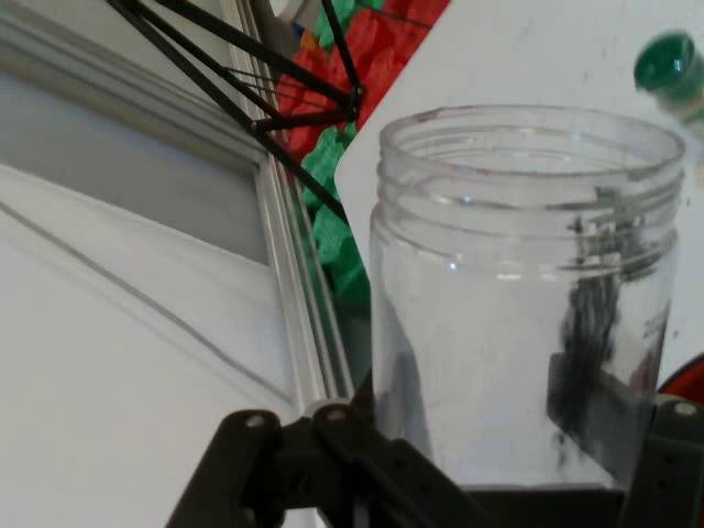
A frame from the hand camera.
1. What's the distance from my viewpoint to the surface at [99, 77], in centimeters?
About 105.1 centimeters
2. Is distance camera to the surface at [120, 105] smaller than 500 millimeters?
No
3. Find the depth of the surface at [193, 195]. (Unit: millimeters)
About 1049 millimeters
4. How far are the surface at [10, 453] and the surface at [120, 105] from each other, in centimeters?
About 65.6 centimeters
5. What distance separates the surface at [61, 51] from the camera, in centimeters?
About 101.3 centimeters
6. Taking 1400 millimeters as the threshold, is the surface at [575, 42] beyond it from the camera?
No
